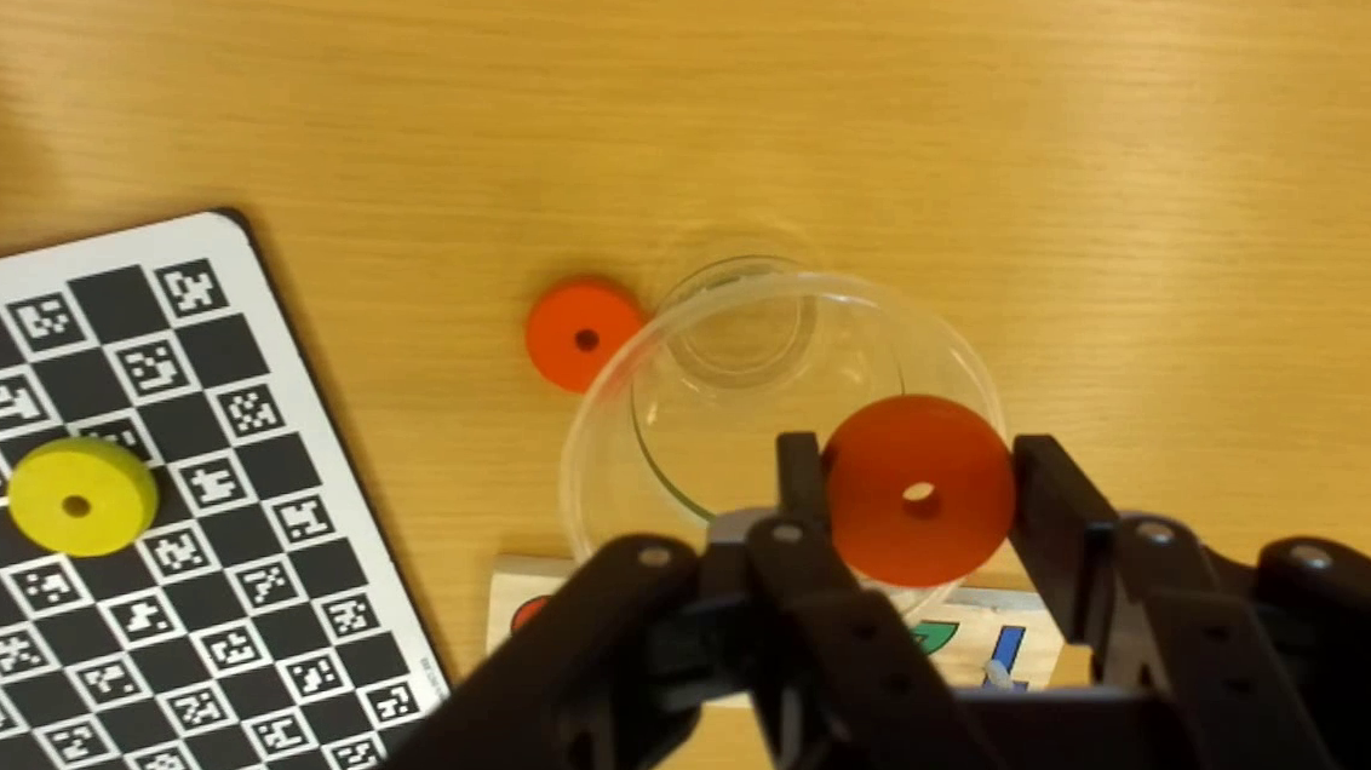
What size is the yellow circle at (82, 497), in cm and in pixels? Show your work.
Actual span ≈ 3.7 cm
Edge pixels: (82, 437), (82, 556)
Span in pixels = 556 - 437 = 119 px
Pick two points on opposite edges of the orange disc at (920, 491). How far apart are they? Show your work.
Actual span ≈ 3.6 cm
Edge pixels: (907, 396), (934, 585)
Span in pixels = sqrt((934 - 907)^2 + (585 - 396)^2) = 191 px
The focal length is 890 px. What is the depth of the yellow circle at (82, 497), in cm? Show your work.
Distance = focal length * actual span / span in pixels = 890 * 3.7 / 119 = 27.7 cm
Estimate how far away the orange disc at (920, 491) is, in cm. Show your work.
Distance = focal length * actual span / span in pixels = 890 * 3.6 / 191 = 16.8 cm
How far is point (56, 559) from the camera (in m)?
0.277
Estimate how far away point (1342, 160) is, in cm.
28.9
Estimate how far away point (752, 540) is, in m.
0.125
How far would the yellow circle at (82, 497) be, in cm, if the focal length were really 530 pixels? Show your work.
Distance = focal length * actual span / span in pixels = 530 * 3.7 / 119 = 16.5 cm
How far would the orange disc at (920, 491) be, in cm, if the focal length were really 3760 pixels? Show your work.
Distance = focal length * actual span / span in pixels = 3760 * 3.6 / 191 = 70.9 cm
